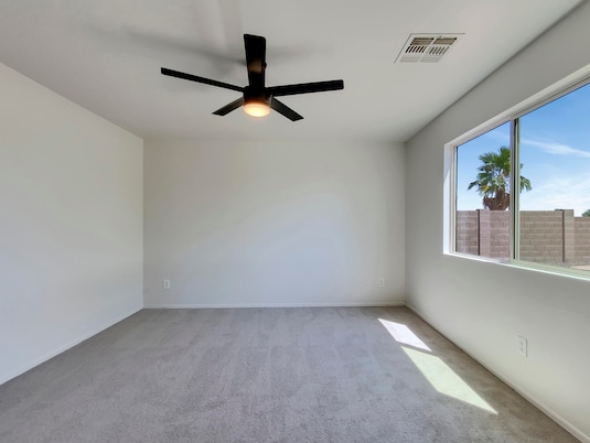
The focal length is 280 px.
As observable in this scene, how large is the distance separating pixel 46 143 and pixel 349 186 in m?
3.40

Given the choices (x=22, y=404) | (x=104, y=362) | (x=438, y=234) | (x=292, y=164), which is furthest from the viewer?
(x=292, y=164)

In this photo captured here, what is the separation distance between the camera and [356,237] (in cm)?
411

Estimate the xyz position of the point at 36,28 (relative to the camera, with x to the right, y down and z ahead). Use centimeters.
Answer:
(-160, -121, 180)

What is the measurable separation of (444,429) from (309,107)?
2.81 m

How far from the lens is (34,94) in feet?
8.18

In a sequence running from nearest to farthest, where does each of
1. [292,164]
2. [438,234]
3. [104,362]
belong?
[104,362] → [438,234] → [292,164]

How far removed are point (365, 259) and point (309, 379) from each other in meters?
2.23

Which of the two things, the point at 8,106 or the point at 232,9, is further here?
the point at 8,106

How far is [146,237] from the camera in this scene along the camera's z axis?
417 cm

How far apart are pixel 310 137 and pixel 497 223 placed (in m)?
2.50

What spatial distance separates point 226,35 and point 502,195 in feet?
8.04

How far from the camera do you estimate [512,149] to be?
2.09 meters

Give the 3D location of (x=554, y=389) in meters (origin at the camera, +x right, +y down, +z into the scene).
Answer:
(1.62, 1.05, 1.67)

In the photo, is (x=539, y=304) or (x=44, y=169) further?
(x=44, y=169)

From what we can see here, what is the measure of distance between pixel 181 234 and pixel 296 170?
1.92m

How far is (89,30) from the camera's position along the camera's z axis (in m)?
1.79

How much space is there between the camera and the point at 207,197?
4.15 meters

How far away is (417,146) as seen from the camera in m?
3.69

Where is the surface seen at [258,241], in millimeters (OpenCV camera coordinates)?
(-522, 295, 4123)

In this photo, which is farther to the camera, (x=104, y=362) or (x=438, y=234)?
(x=438, y=234)

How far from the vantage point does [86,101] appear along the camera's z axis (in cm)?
288

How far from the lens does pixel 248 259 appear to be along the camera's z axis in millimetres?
4118
